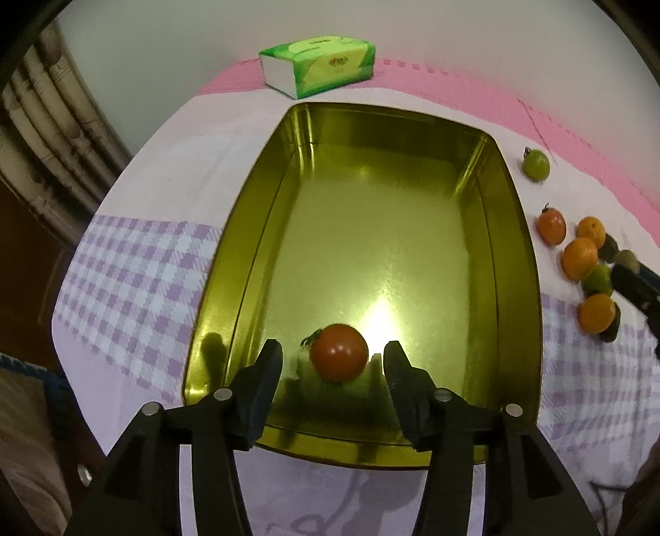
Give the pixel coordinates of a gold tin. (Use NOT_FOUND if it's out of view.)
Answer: [511, 231]
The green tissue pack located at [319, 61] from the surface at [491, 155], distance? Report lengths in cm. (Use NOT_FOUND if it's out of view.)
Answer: 22.1 cm.
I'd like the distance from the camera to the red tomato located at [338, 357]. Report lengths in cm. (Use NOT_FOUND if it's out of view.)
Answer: 12.1 cm.
